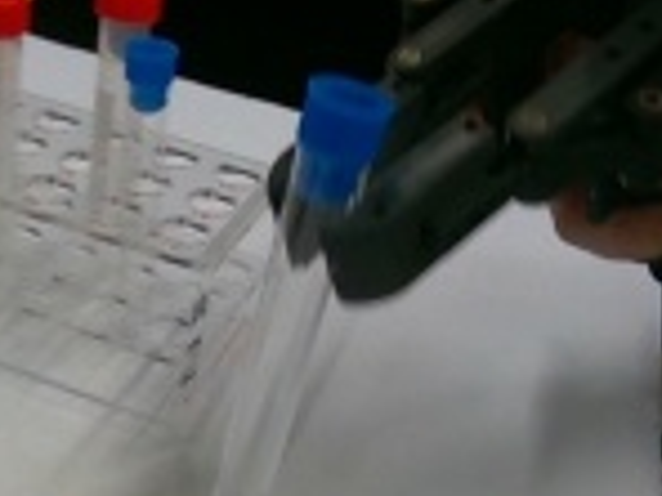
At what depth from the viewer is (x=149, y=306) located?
12.06 inches

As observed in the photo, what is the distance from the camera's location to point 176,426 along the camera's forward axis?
12.76 inches

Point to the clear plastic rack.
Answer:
(33, 252)

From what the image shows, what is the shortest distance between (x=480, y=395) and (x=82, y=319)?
0.521 feet

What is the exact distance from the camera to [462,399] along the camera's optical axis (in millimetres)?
379

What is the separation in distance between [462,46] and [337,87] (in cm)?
5.1

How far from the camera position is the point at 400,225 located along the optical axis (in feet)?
0.627

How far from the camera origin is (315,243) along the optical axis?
0.193m

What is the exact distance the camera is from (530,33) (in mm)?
236

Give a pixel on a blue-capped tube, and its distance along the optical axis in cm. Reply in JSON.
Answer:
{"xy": [284, 315], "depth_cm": 20.3}

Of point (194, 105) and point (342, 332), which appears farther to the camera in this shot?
point (194, 105)

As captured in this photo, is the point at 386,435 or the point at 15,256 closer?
the point at 15,256

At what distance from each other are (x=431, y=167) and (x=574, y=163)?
3.0 centimetres

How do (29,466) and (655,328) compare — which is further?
(655,328)

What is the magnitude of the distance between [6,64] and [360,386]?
6.83 inches

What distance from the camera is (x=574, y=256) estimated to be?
0.507m

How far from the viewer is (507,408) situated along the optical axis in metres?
0.380

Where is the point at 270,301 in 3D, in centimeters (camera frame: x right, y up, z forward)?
(-1.3, -1.1, 20.3)

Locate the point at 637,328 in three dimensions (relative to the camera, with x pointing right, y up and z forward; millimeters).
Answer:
(137, -37, 457)
